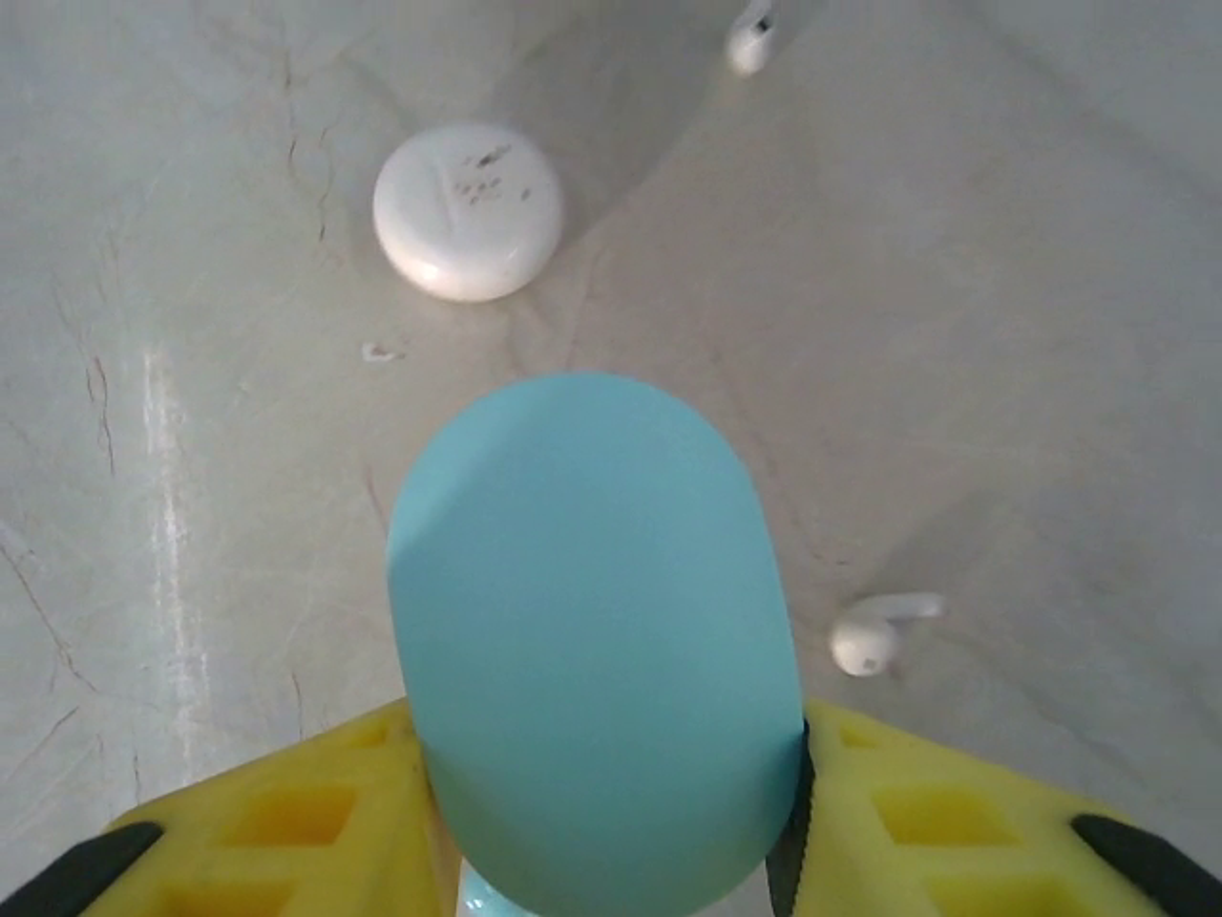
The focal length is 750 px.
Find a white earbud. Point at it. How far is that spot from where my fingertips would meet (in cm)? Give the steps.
Where the fingertips would meet: at (614, 744), depth ≈ 9.3 cm
White earbud: at (863, 640), depth ≈ 18.4 cm
Forward = object depth − fingertip depth = 18.4 − 9.3 = 9.1 cm
Right of the fingertips ≈ 6.3 cm
Down from the fingertips ≈ 0.9 cm
Total distance = √(forward² + right² + down²) = √(9.1² + 6.3² + 0.9²) = 11.1 cm
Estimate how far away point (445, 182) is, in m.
0.19
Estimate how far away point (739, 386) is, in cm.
20.8
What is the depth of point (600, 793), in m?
0.07
